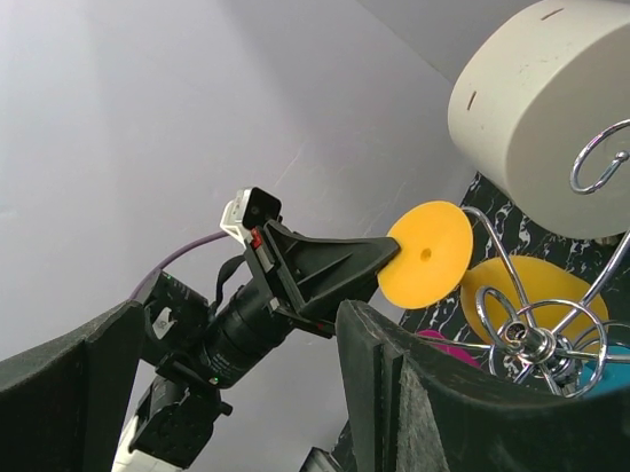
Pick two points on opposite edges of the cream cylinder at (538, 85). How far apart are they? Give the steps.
Physical size ≈ 25.8 cm
Edge pixels: (538, 2), (538, 223)
Size in pixels = 223 - 2 = 221 px
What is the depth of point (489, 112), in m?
0.500
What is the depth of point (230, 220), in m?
0.413
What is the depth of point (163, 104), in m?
0.710
